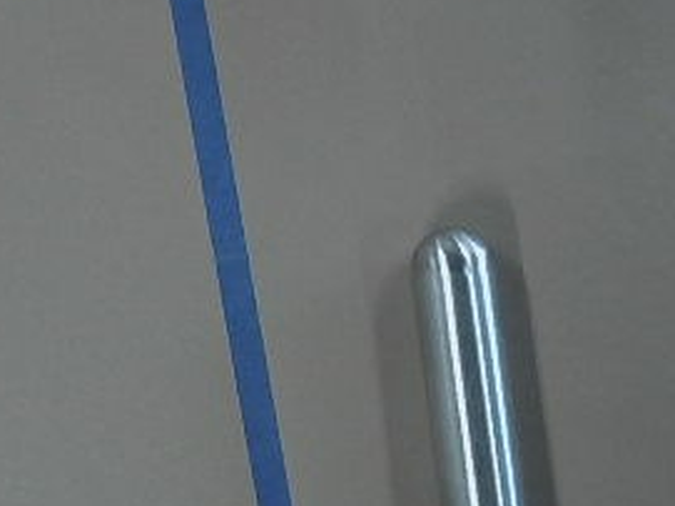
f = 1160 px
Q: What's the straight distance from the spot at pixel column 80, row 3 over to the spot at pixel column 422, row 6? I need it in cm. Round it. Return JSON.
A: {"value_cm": 10}
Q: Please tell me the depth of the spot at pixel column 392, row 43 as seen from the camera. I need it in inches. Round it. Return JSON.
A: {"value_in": 14}
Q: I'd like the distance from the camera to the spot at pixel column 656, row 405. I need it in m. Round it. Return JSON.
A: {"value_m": 0.35}
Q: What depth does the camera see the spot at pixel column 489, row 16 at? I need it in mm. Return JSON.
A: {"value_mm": 345}
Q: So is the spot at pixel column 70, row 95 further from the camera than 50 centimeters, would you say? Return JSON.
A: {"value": false}
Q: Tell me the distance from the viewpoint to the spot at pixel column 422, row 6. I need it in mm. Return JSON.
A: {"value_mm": 344}
